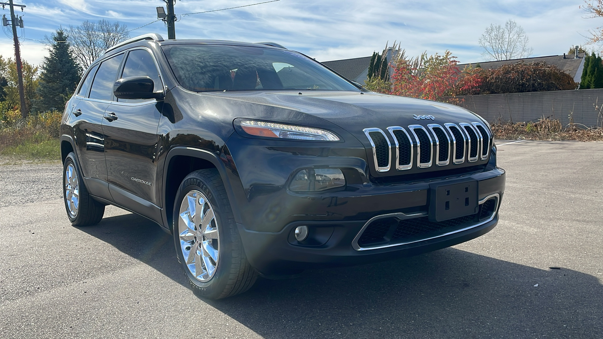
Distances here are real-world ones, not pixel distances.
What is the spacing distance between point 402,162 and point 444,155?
1.07ft

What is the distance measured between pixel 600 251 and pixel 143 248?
12.3 ft

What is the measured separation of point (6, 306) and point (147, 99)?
1.64 m

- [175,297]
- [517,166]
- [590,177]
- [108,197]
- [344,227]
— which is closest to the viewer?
[344,227]

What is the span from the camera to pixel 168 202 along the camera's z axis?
341 cm

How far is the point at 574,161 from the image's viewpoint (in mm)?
9180

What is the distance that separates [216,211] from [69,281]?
56.8 inches

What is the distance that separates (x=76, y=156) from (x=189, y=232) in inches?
93.0

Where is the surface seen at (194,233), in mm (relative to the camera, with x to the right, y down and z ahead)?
(-681, 406, 3145)

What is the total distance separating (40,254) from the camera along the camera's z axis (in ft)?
13.7

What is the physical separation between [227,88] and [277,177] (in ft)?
4.18

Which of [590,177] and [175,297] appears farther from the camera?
[590,177]

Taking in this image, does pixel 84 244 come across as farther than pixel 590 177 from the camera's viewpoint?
No

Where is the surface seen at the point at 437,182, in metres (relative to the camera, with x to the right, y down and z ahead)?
(0.76, 0.07, 2.77)

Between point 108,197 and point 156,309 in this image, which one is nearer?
point 156,309

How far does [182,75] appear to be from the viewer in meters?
3.56

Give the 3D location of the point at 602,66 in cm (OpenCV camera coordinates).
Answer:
(1469, -503, 2412)

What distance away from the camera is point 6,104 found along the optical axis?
4988 cm

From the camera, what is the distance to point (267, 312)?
2885 mm

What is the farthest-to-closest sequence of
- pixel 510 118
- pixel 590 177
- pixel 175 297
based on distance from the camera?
pixel 510 118
pixel 590 177
pixel 175 297

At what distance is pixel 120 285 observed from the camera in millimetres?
3418

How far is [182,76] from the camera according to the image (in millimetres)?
3549

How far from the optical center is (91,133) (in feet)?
14.6
